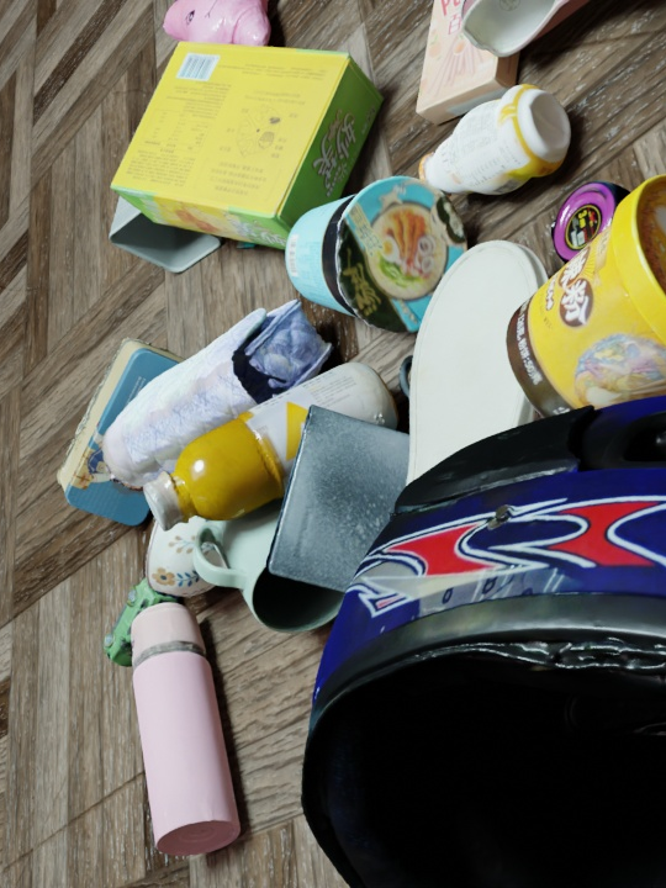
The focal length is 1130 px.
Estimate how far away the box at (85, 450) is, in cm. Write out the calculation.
Opposite edges: (151, 345), (95, 515)
Real span ≈ 17.1 cm
Span in pixels = sqrt((151 - 95)^2 + (515 - 345)^2) = 179 px
Distance = focal length * real span / span in pixels = 1130 * 17.1 / 179 = 107.9 cm
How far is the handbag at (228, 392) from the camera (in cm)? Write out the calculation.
Opposite edges: (104, 461), (312, 324)
Real span ≈ 20.7 cm
Span in pixels = sqrt((312 - 104)^2 + (461 - 324)^2) = 249 px
Distance = focal length * real span / span in pixels = 1130 * 20.7 / 249 = 93.9 cm
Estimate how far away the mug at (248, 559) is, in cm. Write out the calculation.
Opposite edges: (224, 521), (306, 631)
Real span ≈ 10.2 cm
Span in pixels = sqrt((306 - 224)^2 + (631 - 521)^2) = 137 px
Distance = focal length * real span / span in pixels = 1130 * 10.2 / 137 = 84.1 cm
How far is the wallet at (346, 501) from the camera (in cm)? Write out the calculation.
Opposite edges: (364, 421), (317, 587)
Real span ≈ 11.9 cm
Span in pixels = sqrt((364 - 317)^2 + (587 - 421)^2) = 173 px
Distance = focal length * real span / span in pixels = 1130 * 11.9 / 173 = 77.7 cm
